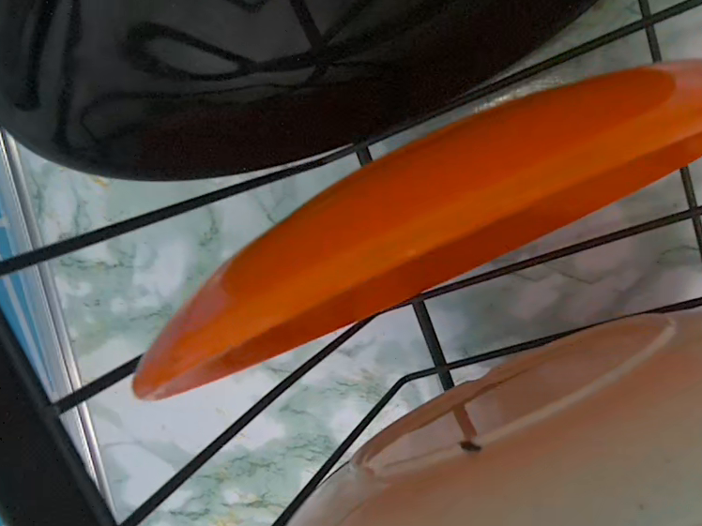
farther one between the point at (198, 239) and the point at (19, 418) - the point at (198, 239)
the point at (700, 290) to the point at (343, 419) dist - 162 mm
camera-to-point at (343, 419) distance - 287 mm
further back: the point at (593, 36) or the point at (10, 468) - the point at (593, 36)
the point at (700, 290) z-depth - 198 mm
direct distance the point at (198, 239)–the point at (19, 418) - 174 mm
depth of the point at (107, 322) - 339 mm
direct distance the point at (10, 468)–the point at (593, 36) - 185 mm
